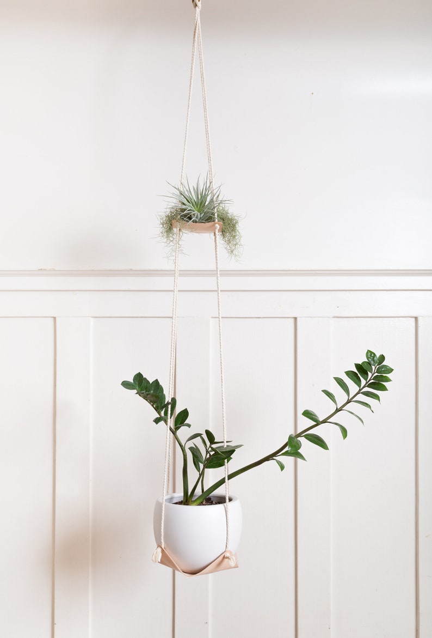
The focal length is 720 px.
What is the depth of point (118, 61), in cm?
175.9
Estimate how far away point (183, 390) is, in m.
1.712
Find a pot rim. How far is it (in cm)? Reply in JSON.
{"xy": [181, 496], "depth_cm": 153.9}
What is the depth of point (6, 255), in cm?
172.4
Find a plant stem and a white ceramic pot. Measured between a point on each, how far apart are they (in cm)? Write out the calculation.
Plant stem: at (281, 448), depth ≈ 147.0 cm
White ceramic pot: at (197, 530), depth ≈ 139.5 cm
Difference across the image ≈ 22.3 cm
Depth difference = 147.0 − 139.5 = 7.5 cm
Distance = √(difference across the image² + depth difference²) = √(22.3² + 7.5²) = 23.5 cm
